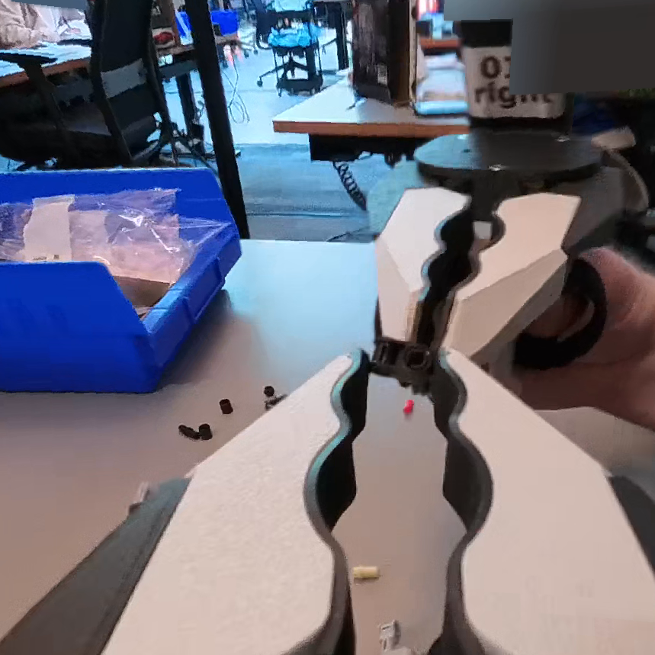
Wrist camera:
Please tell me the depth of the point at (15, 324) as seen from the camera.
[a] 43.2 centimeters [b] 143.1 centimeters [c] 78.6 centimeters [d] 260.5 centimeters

[a]

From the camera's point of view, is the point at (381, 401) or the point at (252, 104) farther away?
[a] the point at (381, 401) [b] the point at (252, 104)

[b]

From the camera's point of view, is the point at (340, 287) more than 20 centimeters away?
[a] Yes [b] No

[a]

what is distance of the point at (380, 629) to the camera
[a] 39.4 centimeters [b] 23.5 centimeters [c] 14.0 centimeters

[b]

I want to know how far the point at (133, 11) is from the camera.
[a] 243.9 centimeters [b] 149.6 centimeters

[a]

